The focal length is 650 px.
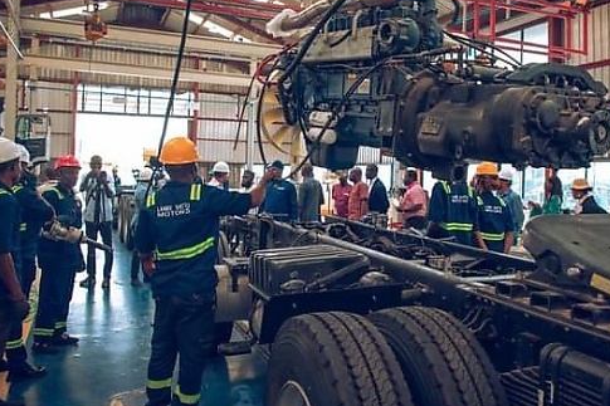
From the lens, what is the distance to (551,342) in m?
2.16

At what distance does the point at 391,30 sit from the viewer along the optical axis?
3357mm

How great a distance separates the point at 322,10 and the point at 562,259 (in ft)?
7.52

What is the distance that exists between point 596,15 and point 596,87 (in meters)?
10.9

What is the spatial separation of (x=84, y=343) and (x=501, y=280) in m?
4.06

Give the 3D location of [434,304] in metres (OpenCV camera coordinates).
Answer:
(0.58, 0.46, 2.90)

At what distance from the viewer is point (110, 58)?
22486 mm

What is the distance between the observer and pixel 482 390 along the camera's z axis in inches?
86.5

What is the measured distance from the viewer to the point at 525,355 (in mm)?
2317

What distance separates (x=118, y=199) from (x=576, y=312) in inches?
514

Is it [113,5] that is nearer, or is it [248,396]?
[248,396]

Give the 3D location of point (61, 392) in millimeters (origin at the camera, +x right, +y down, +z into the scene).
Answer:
(-1654, 1287, 4444)

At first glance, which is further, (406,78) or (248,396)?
(248,396)

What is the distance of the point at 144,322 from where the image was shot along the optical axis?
6390 millimetres

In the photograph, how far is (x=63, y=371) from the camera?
16.0ft

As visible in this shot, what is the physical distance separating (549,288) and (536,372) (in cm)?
33

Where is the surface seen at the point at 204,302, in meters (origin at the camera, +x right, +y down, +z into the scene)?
(-0.58, 0.58, 3.78)

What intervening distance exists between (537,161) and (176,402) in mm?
2397

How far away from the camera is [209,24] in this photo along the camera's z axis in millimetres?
21904

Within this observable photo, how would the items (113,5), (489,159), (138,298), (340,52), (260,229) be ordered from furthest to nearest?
(113,5), (138,298), (260,229), (340,52), (489,159)

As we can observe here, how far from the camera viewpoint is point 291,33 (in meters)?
4.30

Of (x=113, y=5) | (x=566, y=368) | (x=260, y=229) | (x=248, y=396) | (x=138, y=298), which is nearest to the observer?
(x=566, y=368)

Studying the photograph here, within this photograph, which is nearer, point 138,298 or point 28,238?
point 28,238
